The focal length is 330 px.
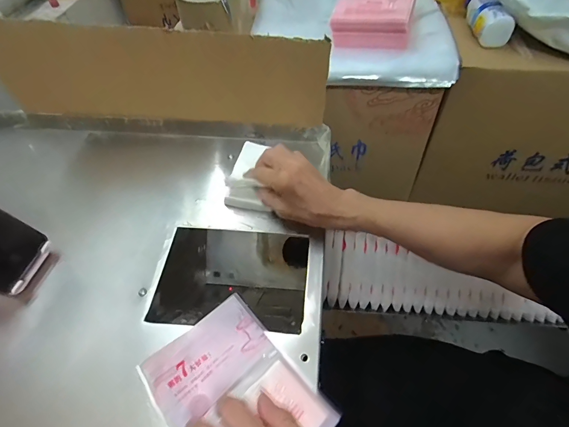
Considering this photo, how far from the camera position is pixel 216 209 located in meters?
0.451

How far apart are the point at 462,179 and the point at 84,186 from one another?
2.280ft

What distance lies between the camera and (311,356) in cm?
33.6

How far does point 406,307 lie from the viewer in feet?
1.515

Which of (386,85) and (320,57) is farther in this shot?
(386,85)

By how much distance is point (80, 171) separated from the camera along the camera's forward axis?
0.505 meters

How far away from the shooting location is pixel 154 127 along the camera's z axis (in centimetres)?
53.1

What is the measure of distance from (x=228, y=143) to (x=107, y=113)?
195mm

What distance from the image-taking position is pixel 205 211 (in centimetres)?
45.0

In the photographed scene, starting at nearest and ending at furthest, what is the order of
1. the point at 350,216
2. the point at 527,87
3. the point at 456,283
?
1. the point at 350,216
2. the point at 456,283
3. the point at 527,87

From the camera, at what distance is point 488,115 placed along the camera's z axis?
0.571 m

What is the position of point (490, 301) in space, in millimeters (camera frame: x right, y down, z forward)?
(281, 121, 443)

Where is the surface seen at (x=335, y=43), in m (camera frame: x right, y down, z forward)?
(0.087, -0.287, 0.555)

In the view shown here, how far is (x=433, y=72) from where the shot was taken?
51.8 centimetres

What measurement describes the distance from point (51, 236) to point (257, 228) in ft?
0.881

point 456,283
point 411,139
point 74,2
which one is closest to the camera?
point 456,283

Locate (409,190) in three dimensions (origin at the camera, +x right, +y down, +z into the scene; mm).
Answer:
(273, -49, 711)

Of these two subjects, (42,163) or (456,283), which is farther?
(42,163)

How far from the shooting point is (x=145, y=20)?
113.4 centimetres

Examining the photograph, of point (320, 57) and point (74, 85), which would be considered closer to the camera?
point (320, 57)

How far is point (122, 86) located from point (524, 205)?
2.630 ft

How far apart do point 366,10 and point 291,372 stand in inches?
21.11

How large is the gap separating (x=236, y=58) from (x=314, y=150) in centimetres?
17.7
